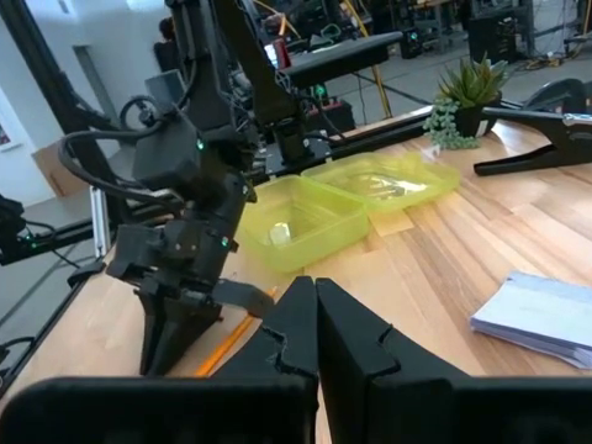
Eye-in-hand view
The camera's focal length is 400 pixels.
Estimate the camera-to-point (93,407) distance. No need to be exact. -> 0.03 m
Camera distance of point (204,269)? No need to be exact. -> 0.36 m
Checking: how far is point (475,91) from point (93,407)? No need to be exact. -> 0.66 m
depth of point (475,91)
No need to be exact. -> 0.60 m
